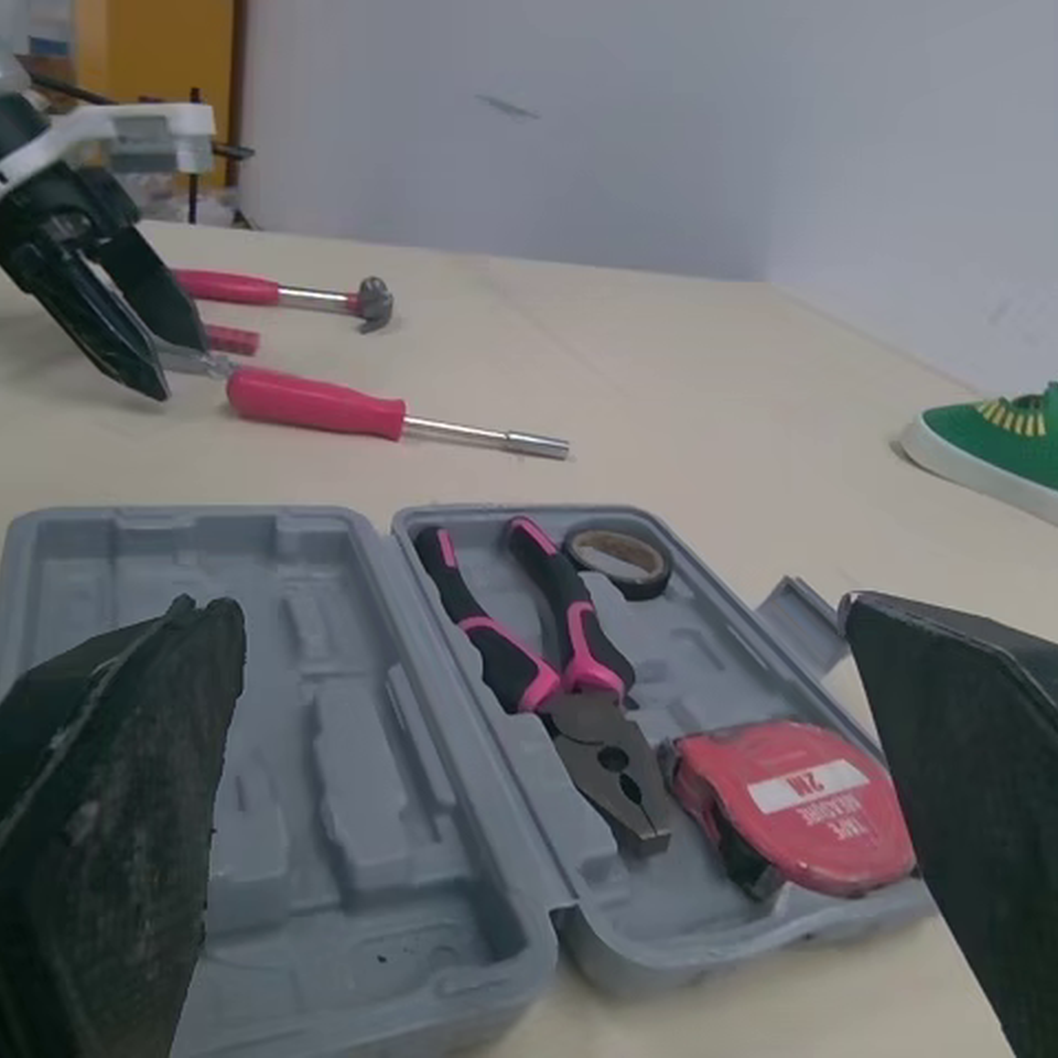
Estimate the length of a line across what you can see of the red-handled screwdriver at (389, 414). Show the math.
Real size ~ 17.0 cm
Edge pixels: (228, 389), (564, 441)
Apparent size = sqrt((564 - 228)**2 + (441 - 389)**2) = 340 px
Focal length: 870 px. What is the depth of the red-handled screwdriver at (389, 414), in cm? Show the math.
Distance from the camera = focal length * real size / apparent size = 870 * 17.0 / 340 = 43.5 cm
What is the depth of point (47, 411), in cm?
38.6
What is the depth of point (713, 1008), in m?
0.203
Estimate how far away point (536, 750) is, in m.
0.241
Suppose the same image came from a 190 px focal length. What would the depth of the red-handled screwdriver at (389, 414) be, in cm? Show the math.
Distance from the camera = focal length * real size / apparent size = 190 * 17.0 / 340 = 9.5 cm
